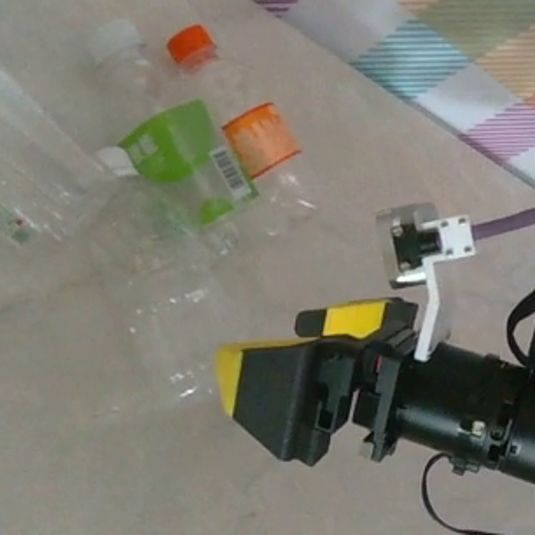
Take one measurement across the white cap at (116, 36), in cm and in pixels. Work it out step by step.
Real size ≈ 3.2 cm
Endpoints: (90, 49), (136, 27)
Apparent size = sqrt((136 - 90)^2 + (49 - 27)^2) = 51 px
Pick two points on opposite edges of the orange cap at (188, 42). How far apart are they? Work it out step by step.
Real size ≈ 3.0 cm
Endpoints: (168, 52), (208, 34)
Apparent size = sqrt((208 - 168)^2 + (52 - 34)^2) = 44 px
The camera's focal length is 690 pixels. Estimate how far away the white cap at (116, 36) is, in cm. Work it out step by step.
Depth = focal length * real size / apparent size = 690 * 3.2 / 51 = 43.3 cm
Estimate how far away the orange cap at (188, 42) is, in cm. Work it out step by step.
Depth = focal length * real size / apparent size = 690 * 3.0 / 44 = 47.0 cm
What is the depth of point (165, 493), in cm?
42.1
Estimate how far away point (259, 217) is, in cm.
50.6
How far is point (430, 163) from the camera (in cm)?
72.2
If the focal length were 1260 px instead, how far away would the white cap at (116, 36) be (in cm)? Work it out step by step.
Depth = focal length * real size / apparent size = 1260 * 3.2 / 51 = 79.1 cm
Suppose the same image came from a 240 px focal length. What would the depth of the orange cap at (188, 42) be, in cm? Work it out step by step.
Depth = focal length * real size / apparent size = 240 * 3.0 / 44 = 16.4 cm
